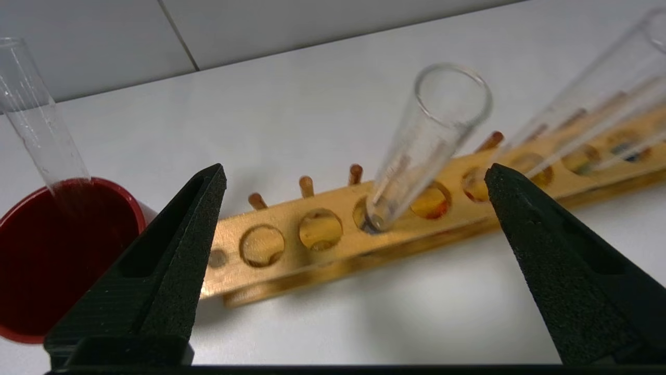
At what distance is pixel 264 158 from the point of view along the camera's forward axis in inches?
11.28

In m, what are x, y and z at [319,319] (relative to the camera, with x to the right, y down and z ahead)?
(-0.007, 0.096, 0.238)

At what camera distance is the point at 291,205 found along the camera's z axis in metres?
0.175

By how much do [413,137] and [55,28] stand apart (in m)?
0.304

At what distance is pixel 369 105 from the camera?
304 mm

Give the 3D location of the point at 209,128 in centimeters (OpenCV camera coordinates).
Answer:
(-10.8, -5.0, 30.1)

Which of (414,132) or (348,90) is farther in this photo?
(348,90)

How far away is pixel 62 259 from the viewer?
8.03 inches

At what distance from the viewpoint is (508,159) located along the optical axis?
0.600 feet

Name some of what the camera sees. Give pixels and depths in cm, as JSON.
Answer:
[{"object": "dark red cup", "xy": [58, 249], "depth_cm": 20.1}]

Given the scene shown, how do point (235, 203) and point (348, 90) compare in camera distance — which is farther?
point (348, 90)

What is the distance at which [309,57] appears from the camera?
0.329 meters

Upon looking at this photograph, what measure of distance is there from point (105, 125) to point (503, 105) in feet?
1.193

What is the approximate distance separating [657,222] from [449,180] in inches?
8.23

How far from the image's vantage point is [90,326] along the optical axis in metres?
0.062

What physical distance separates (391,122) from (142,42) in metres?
0.224

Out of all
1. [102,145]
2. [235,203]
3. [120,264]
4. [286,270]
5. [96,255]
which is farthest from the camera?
[102,145]

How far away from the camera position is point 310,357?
0.752 feet
